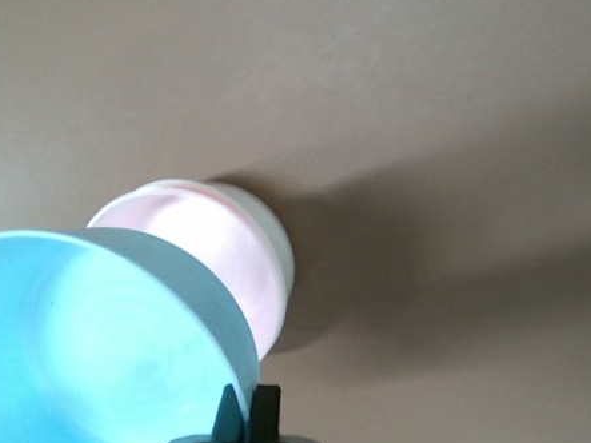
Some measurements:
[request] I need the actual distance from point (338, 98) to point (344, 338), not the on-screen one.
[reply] 14.3 cm.
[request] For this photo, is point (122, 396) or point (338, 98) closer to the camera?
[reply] Point (122, 396).
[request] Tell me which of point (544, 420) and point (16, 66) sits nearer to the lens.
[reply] Point (544, 420).
